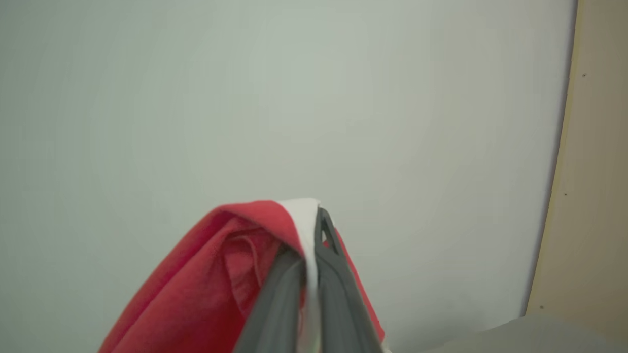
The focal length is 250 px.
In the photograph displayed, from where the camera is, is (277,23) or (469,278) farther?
(469,278)

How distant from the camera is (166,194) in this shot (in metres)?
0.476

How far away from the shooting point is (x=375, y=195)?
638 millimetres

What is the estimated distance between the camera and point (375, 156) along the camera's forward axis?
634mm

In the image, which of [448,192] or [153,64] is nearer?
[153,64]

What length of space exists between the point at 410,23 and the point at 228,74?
18.50 inches

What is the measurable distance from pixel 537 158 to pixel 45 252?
1.362 m

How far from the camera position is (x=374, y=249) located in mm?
644

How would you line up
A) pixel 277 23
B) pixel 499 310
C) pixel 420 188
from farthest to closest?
pixel 499 310, pixel 420 188, pixel 277 23

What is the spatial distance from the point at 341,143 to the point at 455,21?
1.543 feet

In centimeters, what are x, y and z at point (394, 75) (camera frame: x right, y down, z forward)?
(20.0, -25.2, 63.9)

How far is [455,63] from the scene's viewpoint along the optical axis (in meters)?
0.695

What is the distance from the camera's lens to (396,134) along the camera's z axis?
652mm

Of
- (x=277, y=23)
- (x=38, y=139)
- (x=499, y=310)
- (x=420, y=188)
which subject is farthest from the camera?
(x=499, y=310)

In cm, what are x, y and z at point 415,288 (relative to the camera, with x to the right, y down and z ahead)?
(29.7, 32.8, 70.0)

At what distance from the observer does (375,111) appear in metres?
0.627

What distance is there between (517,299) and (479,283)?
10.67 inches

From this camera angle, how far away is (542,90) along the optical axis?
799mm

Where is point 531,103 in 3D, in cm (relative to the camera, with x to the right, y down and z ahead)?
(70.5, -23.9, 80.1)

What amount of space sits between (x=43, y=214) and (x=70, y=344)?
0.255m

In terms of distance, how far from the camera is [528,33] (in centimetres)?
76.2

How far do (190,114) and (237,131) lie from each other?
9.0 centimetres
